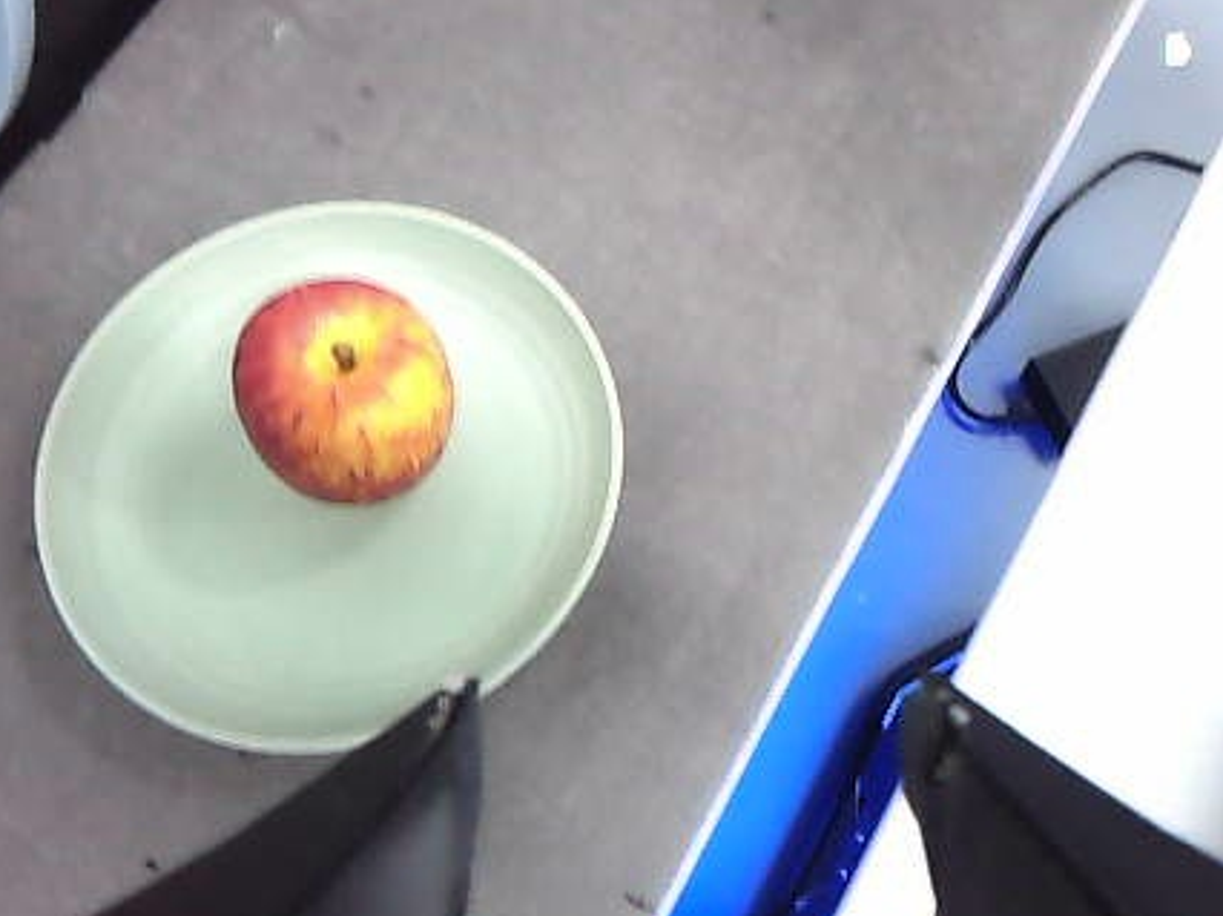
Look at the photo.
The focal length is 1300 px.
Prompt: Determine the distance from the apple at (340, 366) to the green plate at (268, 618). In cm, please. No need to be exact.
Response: I get 10 centimeters.

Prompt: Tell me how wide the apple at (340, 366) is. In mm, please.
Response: I'd say 70 millimeters.

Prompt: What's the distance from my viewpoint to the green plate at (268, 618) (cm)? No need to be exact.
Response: It's roughly 46 centimeters from the lens.

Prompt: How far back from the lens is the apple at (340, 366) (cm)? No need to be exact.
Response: I'd say 41 centimeters.

